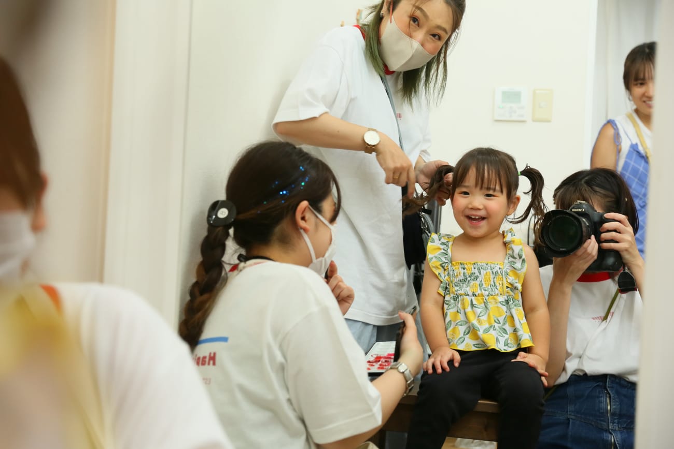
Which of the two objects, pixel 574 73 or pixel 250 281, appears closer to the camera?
pixel 250 281

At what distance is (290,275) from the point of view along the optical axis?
33.8 inches

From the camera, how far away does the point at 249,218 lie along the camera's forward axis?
0.97 metres

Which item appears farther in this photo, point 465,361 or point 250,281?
point 465,361

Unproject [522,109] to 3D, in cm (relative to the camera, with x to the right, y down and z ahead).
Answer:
(69, -43, 241)

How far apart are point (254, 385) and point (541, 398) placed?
58 centimetres

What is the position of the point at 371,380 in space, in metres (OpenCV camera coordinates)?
(0.07, 0.30, 1.24)

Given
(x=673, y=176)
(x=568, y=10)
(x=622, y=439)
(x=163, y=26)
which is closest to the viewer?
(x=673, y=176)

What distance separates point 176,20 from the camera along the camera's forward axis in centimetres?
79

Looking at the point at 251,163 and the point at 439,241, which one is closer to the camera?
the point at 251,163

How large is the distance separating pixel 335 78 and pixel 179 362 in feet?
2.65

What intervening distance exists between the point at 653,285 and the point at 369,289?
0.69 metres

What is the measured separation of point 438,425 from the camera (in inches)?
45.3

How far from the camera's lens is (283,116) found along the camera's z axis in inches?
47.4

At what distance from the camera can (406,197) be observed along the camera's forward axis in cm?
135

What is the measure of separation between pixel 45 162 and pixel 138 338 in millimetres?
184

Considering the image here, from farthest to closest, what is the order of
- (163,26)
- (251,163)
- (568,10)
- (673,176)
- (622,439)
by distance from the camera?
(568,10) > (622,439) > (251,163) > (163,26) > (673,176)

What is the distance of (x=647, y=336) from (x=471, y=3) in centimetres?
201

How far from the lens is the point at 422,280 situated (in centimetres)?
152

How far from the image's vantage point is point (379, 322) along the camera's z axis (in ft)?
4.29

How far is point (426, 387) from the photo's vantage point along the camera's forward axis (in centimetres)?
118

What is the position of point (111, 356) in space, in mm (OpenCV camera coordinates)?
(-184, 108, 526)

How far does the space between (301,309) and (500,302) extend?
576mm
